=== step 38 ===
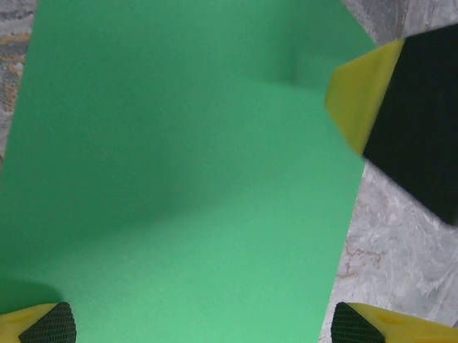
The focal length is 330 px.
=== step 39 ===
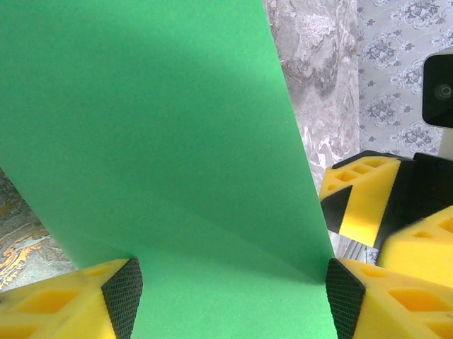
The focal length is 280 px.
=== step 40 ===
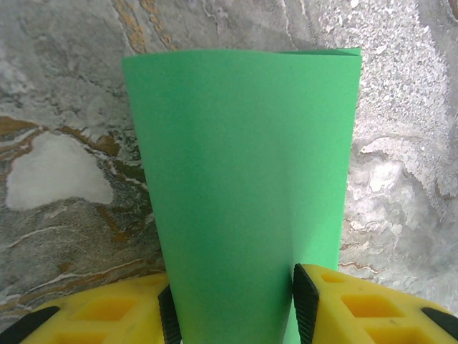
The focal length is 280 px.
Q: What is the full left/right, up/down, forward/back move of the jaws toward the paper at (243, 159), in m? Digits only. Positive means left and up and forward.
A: -0.001, 0.045, -0.005
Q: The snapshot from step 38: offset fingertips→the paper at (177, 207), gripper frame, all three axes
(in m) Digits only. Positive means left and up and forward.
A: 0.009, 0.020, 0.032
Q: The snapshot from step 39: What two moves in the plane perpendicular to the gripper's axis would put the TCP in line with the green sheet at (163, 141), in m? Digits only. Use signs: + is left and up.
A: 0.020, 0.045
